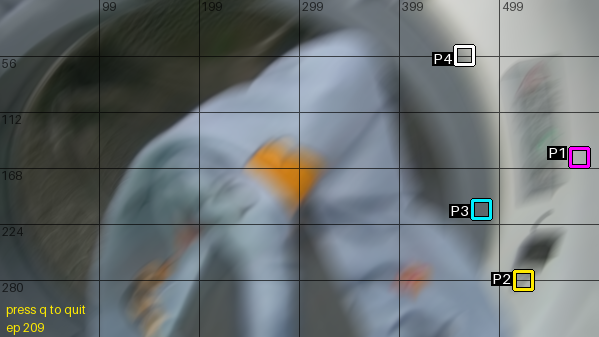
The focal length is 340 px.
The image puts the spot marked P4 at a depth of 15.8 centimetres.
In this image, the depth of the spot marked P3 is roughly 19.5 centimetres.
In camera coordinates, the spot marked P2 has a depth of 22.2 centimetres.
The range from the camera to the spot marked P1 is 19.1 centimetres.
